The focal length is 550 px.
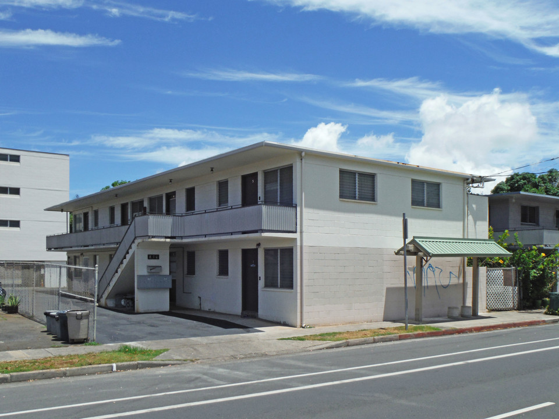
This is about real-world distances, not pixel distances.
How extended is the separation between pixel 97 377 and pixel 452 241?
14.2m

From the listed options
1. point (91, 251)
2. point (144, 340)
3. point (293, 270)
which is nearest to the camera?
point (144, 340)

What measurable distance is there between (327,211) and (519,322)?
315 inches

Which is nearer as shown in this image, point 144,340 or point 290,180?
point 144,340

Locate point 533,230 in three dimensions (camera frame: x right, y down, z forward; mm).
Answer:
(13967, 1136, 29969)

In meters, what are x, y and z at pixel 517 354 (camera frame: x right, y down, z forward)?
(5.42, 3.29, 12.41)

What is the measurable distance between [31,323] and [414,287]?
13.5 metres

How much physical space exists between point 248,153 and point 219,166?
278cm

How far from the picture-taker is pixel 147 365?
1173 centimetres

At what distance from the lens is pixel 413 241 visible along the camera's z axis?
61.7 ft

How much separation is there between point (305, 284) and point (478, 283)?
8683mm

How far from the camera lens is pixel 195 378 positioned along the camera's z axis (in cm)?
1032

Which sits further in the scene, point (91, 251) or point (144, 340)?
point (91, 251)

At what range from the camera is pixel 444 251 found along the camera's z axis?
18828 mm

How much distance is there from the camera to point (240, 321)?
18766 mm

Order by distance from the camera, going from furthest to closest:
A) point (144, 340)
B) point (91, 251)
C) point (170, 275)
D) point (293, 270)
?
point (91, 251) → point (170, 275) → point (293, 270) → point (144, 340)

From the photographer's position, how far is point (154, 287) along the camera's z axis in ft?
71.5

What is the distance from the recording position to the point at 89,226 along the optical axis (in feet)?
115

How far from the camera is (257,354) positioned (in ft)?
43.9

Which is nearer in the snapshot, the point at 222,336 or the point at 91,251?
the point at 222,336

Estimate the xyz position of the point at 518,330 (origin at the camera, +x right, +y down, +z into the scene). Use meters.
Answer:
(7.90, 3.99, 18.02)

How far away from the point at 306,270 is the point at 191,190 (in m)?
8.64

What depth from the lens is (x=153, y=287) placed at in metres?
21.8
